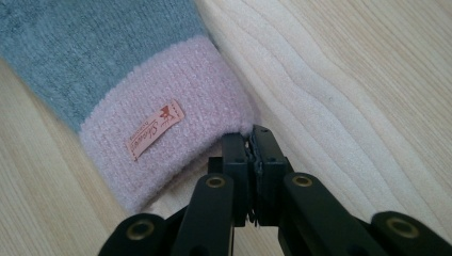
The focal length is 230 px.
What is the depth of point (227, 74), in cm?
12.4
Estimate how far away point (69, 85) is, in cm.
14.2
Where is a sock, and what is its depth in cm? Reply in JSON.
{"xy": [113, 57], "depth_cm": 14.3}
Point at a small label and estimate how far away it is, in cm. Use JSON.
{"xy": [163, 120], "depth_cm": 11.9}
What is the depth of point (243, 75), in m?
0.147
